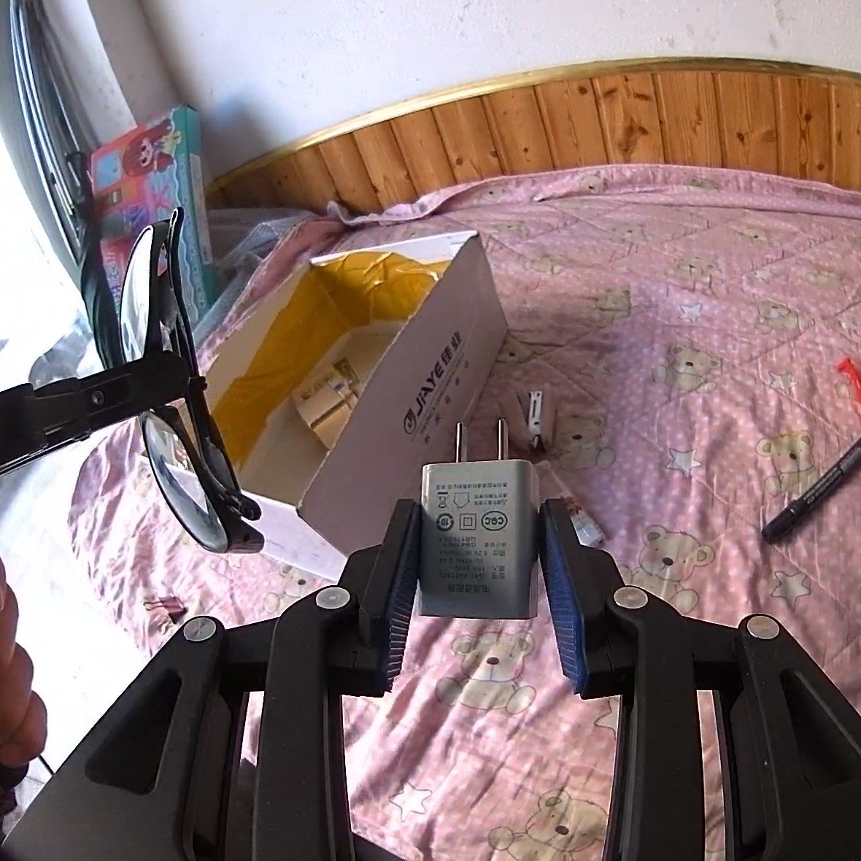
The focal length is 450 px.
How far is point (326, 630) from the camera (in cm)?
6.9
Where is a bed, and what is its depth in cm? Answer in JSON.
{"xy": [736, 320], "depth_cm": 39.3}
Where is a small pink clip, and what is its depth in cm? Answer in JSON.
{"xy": [165, 607], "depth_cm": 32.4}
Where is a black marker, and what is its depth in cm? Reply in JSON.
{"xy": [818, 487], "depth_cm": 24.3}
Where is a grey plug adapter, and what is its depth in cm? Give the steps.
Position in the image: (479, 539)
Opposite edges: (422, 518), (534, 520)
Size in the image = √((534 - 422)² + (520 - 518)²) = 112 px
Physical size ≈ 2.9 cm
Depth = focal length × physical size / size in the image = 450 × 2.9 / 112 = 11.7 cm
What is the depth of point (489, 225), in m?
0.674
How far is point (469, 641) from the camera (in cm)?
26.1
